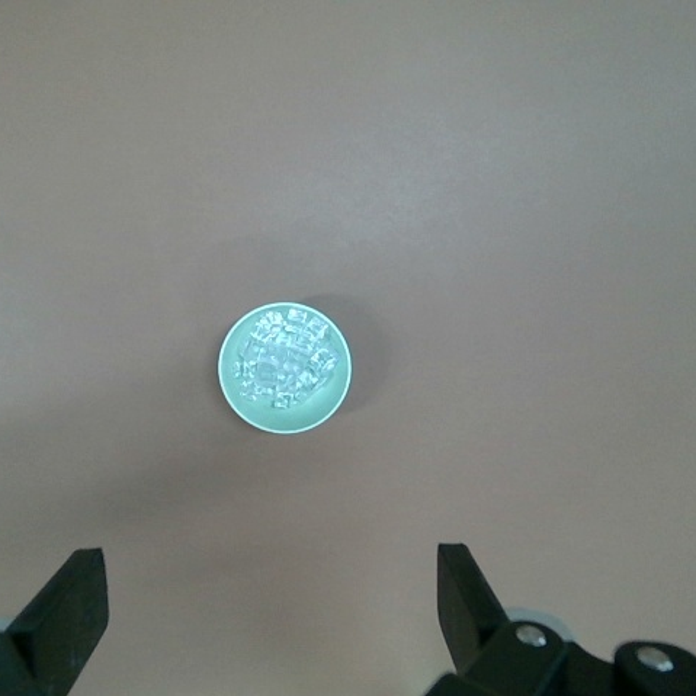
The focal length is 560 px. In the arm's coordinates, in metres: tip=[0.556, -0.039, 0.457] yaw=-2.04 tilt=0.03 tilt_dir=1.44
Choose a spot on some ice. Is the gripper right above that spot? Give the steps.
Ice: at (282, 361)
Spot straight below the gripper: (306, 356)
Gap right in the image ~ -0.026 m
Gap up in the image ~ -0.006 m
Image right, in the arm's axes = (cos(yaw), sin(yaw)) = (cos(-2.04), sin(-2.04)) = (-0.452, -0.892)
Image up, in the arm's axes = (-sin(yaw), cos(yaw)) = (0.892, -0.452)
Move = gap right * image right + gap up * image up = -0.026 * (-0.452, -0.892) + (-0.006) * (0.892, -0.452) = (0.006, 0.026) m
Target = tip + move = (0.556, -0.039) + (0.006, 0.026) = (0.562, -0.013) m
Length of the move = sqrt(0.006**2 + 0.026**2) = 0.027 m
Lined up (within 0.02 m)? 0.027 >= 0.02, so no
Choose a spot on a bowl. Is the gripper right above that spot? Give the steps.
Bowl: at (237, 393)
Spot straight below the gripper: (306, 356)
Gap right in the image ~ -0.074 m
Gap up in the image ~ -0.038 m
Image right, in the arm's axes = (cos(yaw), sin(yaw)) = (cos(-2.04), sin(-2.04)) = (-0.452, -0.892)
Image up, in the arm's axes = (-sin(yaw), cos(yaw)) = (0.892, -0.452)
Move = gap right * image right + gap up * image up = -0.074 * (-0.452, -0.892) + (-0.038) * (0.892, -0.452) = (0.000, 0.083) m
Target = tip + move = (0.556, -0.039) + (0.000, 0.083) = (0.556, 0.044) m
Length of the move = sqrt(0.000**2 + 0.083**2) = 0.083 m
Lined up (within 0.02 m)? 0.083 >= 0.02, so no
